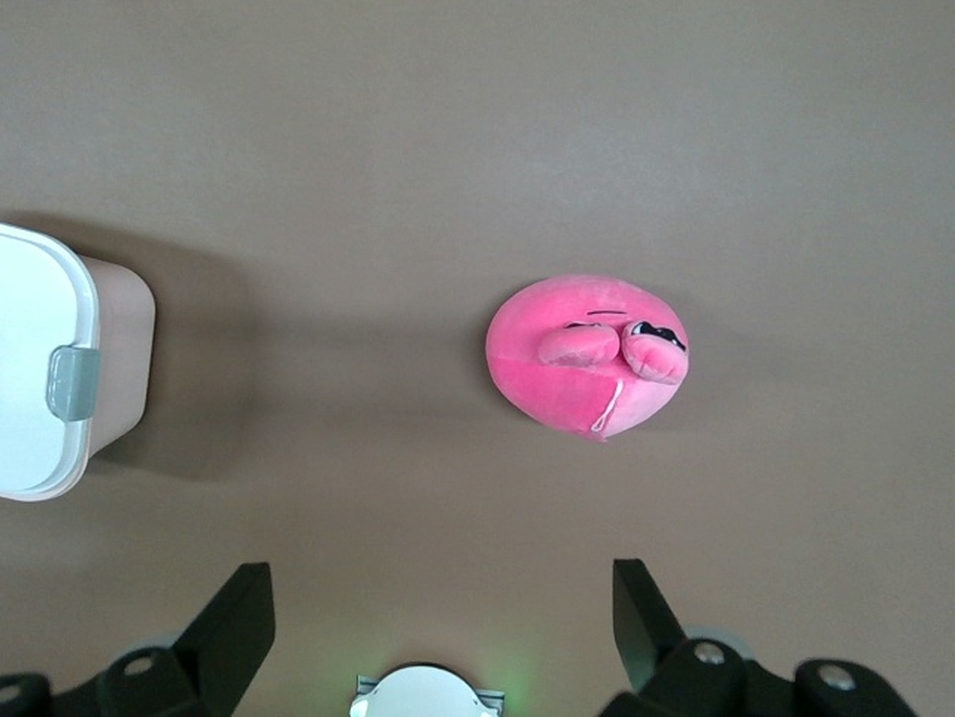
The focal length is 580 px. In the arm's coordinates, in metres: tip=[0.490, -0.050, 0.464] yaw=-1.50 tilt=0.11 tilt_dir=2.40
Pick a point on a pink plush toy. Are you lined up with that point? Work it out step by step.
Pink plush toy: pixel (584, 359)
Spot straight below the gripper: (498, 345)
Offset right in the image ≈ 0.069 m
Offset up in the image ≈ 0.007 m, ignoring height (the point only appears below the landing spot because of the viewpoint)
Image right, in the arm's axes = (cos(yaw), sin(yaw)) = (cos(-1.50), sin(-1.50)) = (0.071, -0.997)
Image up, in the arm's axes = (-sin(yaw), cos(yaw)) = (0.997, 0.071)
Move = offset right * image right + offset up * image up = 0.069 * (0.071, -0.997) + 0.007 * (0.997, 0.071) = (0.012, -0.068) m
Target = tip + move = (0.490, -0.050) + (0.012, -0.068) = (0.502, -0.118) m
Length of the move = sqrt(0.012^2 + (-0.068)^2) = 0.069 m
Lined up (within 0.02 m)? 0.069 >= 0.02, so no
